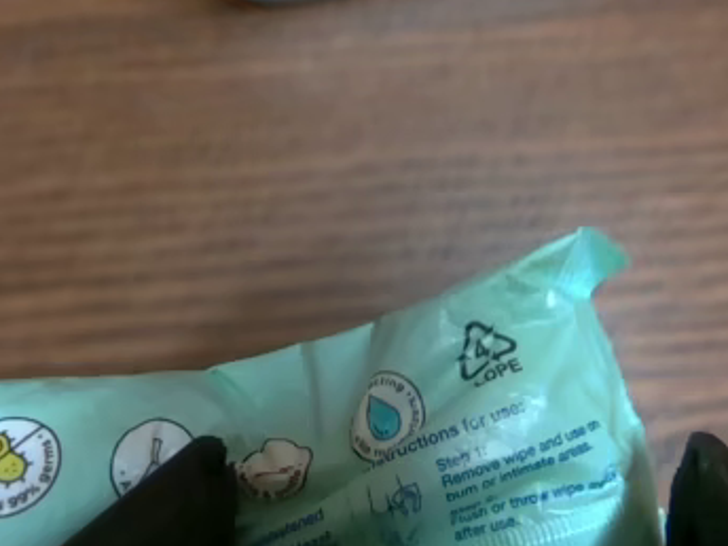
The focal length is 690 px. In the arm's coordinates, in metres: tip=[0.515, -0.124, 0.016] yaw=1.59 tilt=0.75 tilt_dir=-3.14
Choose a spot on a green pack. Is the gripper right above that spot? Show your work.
Green pack: pixel (434, 432)
Where the gripper would land: (399, 480)
Gap right in the image ≈ 0.005 m
Gap up in the image ≈ 0.006 m
Image right, in the arm's axes = (cos(yaw), sin(yaw)) = (cos(1.59), sin(1.59)) = (-0.019, 1.000)
Image up, in the arm's axes = (-sin(yaw), cos(yaw)) = (-1.000, -0.019)
Move = gap right · image right + gap up · image up = 0.005 · (-0.019, 1.000) + 0.006 · (-1.000, -0.019) = (-0.006, 0.005) m
Goal = tip + move = (0.515, -0.124) + (-0.006, 0.005) = (0.509, -0.119) m
Length of the move = √((-0.006)² + 0.005²) = 0.008 m
Lined up (within 0.02 m)? 0.008 < 0.02, so yes
